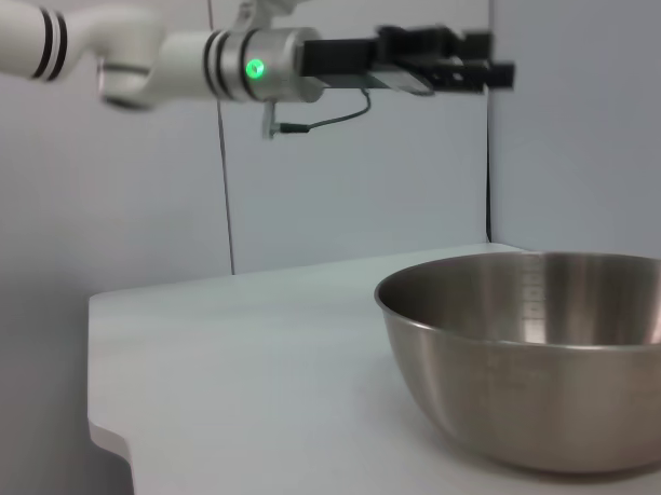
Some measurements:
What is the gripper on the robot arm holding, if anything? The gripper doesn't appear to be holding anything.
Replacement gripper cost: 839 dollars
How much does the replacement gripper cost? 839 dollars
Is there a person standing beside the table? No, there is no person in view.
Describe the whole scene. A white robot arm with a black gripper and a glowing green light reaches in from the upper left over a white table. A shiny metal bowl sits on the right side of the table, cut off by the edge of the photo. Plain pale grey panels stand behind it all.
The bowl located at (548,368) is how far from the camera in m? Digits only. 0.367
